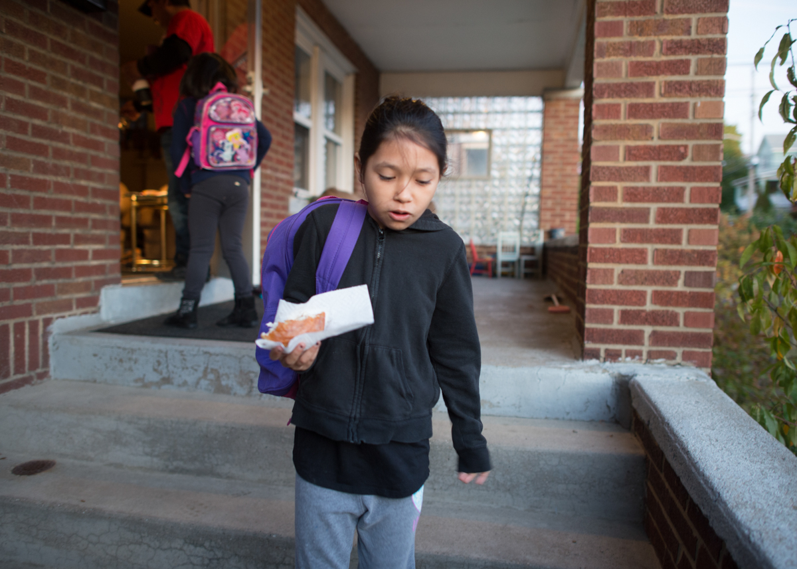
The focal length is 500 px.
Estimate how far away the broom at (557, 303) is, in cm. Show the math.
Edge pixels: (547, 308), (570, 308)
Physical size ≈ 18.3 cm
Size in pixels = 570 - 547 = 23 px
Depth = focal length · physical size / size in pixels = 500 · 18.3 / 23 = 397.8 cm
